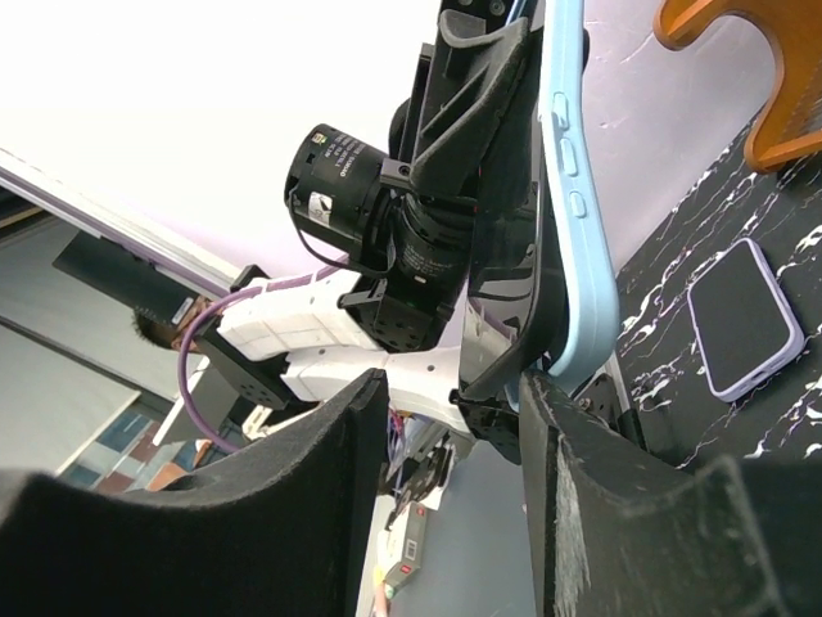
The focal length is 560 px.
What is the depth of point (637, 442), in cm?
47.9
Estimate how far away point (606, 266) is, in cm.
12.7
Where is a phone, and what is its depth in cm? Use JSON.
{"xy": [749, 334], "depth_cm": 41.1}
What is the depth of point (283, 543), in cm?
6.9
